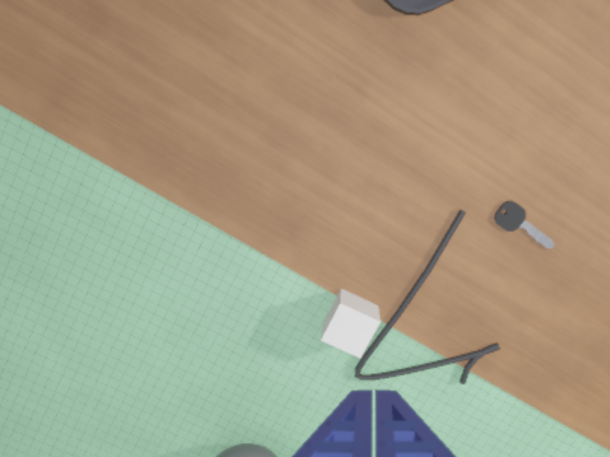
the key left-right offset relative to the gripper (centimetres): right: 10
gripper advance needed to reach the key (centimetres): 28
the block forward separation from the jaw tips along the gripper's axis (centimetres): 25
horizontal and vertical gripper correction for the point at (x=64, y=15) (centimetres): left: 20, up: 11
L/R of the block w.r.t. gripper: left
